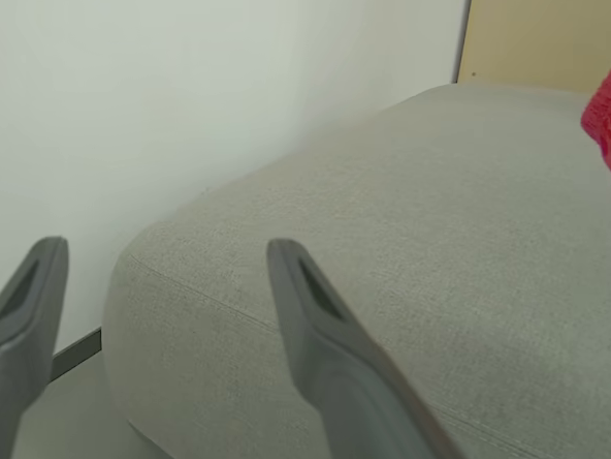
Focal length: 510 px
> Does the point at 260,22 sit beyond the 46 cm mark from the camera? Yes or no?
Yes
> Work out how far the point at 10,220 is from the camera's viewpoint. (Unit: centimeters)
66 cm
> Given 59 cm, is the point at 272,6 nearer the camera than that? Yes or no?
No
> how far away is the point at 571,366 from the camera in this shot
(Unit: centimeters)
42 cm
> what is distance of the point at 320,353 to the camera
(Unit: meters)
0.07 m
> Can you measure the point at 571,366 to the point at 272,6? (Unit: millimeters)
855 mm
